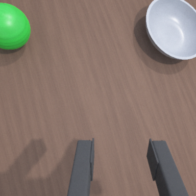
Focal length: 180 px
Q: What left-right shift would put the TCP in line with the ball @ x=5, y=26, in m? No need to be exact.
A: Left: 0.09 m
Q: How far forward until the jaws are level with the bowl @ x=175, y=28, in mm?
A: Approx. 186 mm
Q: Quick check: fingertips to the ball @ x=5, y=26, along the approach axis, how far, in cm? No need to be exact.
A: Approx. 9 cm
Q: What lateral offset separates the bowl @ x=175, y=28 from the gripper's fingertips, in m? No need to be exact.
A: Right: 0.09 m
